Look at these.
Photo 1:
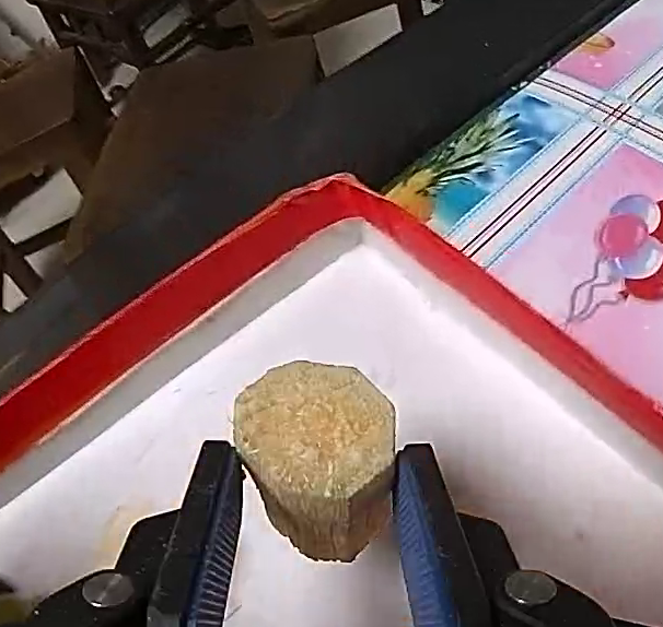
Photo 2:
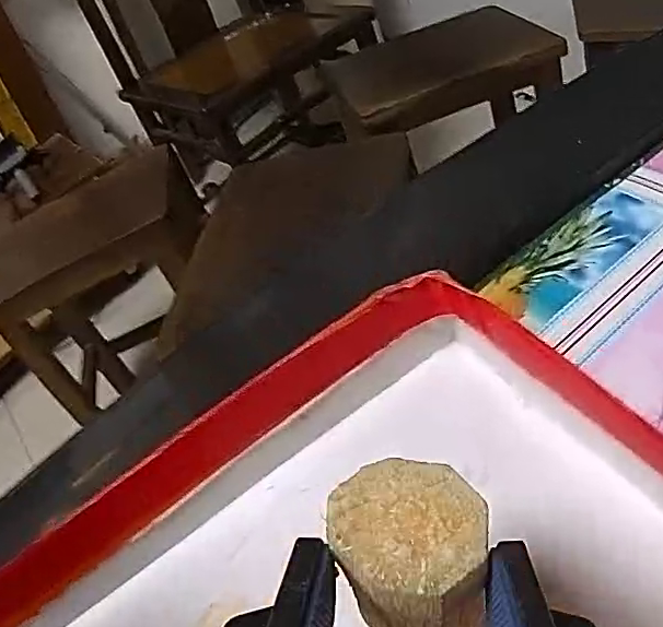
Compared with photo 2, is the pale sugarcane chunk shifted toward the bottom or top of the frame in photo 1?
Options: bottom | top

top

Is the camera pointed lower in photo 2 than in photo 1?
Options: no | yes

no

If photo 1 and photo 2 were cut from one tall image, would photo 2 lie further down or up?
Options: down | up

up

